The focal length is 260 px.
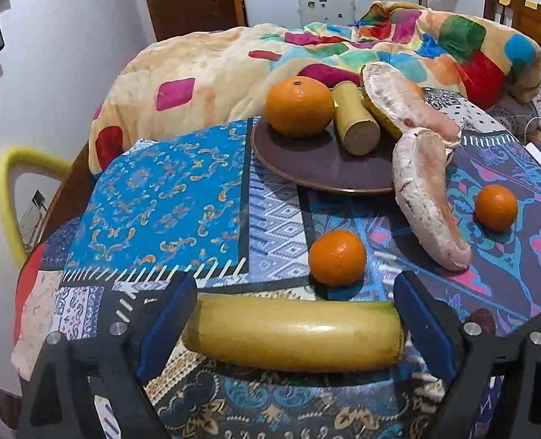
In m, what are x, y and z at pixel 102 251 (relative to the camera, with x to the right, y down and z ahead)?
(-0.153, 0.031, 0.200)

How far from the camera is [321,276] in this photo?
0.454 feet

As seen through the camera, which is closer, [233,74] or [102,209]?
[102,209]

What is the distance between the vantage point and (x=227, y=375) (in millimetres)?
123

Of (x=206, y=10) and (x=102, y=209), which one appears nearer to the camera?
(x=102, y=209)

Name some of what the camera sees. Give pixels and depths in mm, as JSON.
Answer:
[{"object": "brown plate", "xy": [320, 167], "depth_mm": 213}, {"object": "pomelo segment", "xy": [397, 107], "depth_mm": 182}]

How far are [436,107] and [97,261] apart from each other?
0.403 m

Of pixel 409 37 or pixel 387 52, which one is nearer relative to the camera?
pixel 387 52

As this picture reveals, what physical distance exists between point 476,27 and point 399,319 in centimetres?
75.9

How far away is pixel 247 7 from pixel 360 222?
6.677 ft

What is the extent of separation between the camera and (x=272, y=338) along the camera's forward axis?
0.340ft

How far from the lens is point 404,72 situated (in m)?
0.451

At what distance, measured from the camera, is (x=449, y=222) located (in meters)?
0.132

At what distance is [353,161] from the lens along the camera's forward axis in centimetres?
21.1

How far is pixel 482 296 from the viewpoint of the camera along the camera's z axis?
4.58 inches

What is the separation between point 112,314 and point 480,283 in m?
0.251

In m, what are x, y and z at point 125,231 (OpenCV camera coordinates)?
(-0.134, 0.013, 0.214)

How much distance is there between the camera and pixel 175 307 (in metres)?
0.090
